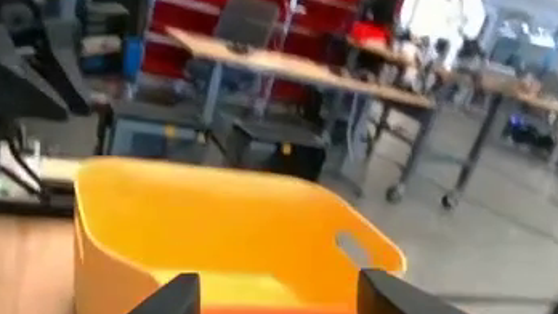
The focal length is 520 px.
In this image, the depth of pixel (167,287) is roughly 0.093 m.
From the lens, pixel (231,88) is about 3.387 m away.
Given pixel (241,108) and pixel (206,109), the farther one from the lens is pixel (241,108).
